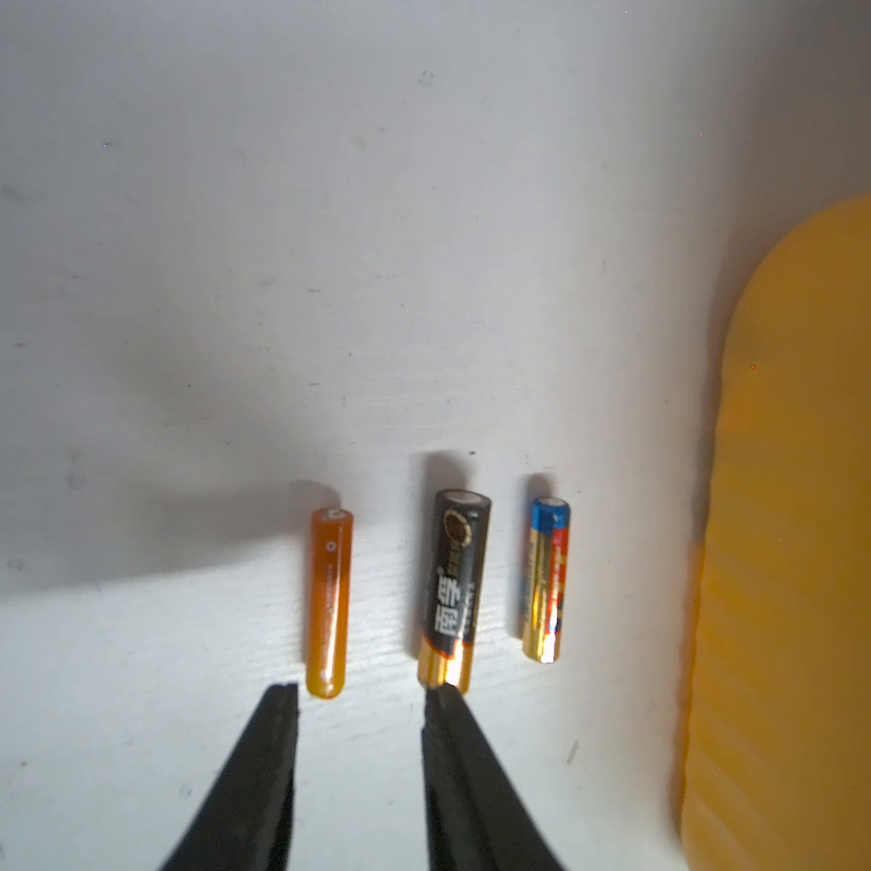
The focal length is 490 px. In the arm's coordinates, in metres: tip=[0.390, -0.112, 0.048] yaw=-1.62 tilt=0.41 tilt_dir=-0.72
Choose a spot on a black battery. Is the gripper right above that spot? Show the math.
Black battery: at (456, 588)
Where the gripper would land: (338, 629)
Error right in the image ≈ 0.028 m
Error up in the image ≈ 0.009 m
Image right, in the arm's axes = (cos(yaw), sin(yaw)) = (cos(-1.62), sin(-1.62)) = (-0.049, -0.999)
Image up, in the arm's axes = (-sin(yaw), cos(yaw)) = (0.999, -0.049)
Move = error right · image right + error up · image up = 0.028 · (-0.049, -0.999) + 0.009 · (0.999, -0.049) = (0.008, -0.028) m
Target = tip + move = (0.390, -0.112) + (0.008, -0.028) = (0.398, -0.140) m
Distance to move = √(0.008² + (-0.028)²) = 0.029 m
Lined up (within 0.02 m)? 0.029 ≥ 0.02, so no
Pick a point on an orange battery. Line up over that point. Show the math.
Orange battery: at (328, 603)
Where the gripper would land: (338, 629)
Error right in the image ≈ -0.003 m
Error up in the image ≈ 0.007 m
Image right, in the arm's axes = (cos(yaw), sin(yaw)) = (cos(-1.62), sin(-1.62)) = (-0.049, -0.999)
Image up, in the arm's axes = (-sin(yaw), cos(yaw)) = (0.999, -0.049)
Move = error right · image right + error up · image up = -0.003 · (-0.049, -0.999) + 0.007 · (0.999, -0.049) = (0.007, 0.003) m
Target = tip + move = (0.390, -0.112) + (0.007, 0.003) = (0.397, -0.109) m
Distance to move = √(0.007² + 0.003²) = 0.008 m
Lined up already (within 0.02 m)? 0.008 < 0.02, so yes
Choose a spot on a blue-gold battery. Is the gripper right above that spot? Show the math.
Blue-gold battery: at (547, 580)
Where the gripper would land: (338, 629)
Error right in the image ≈ 0.057 m
Error up in the image ≈ 0.006 m
Image right, in the arm's axes = (cos(yaw), sin(yaw)) = (cos(-1.62), sin(-1.62)) = (-0.049, -0.999)
Image up, in the arm's axes = (-sin(yaw), cos(yaw)) = (0.999, -0.049)
Move = error right · image right + error up · image up = 0.057 · (-0.049, -0.999) + 0.006 · (0.999, -0.049) = (0.003, -0.057) m
Target = tip + move = (0.390, -0.112) + (0.003, -0.057) = (0.393, -0.169) m
Distance to move = √(0.003² + (-0.057)²) = 0.057 m
Lined up (within 0.02 m)? 0.057 ≥ 0.02, so no
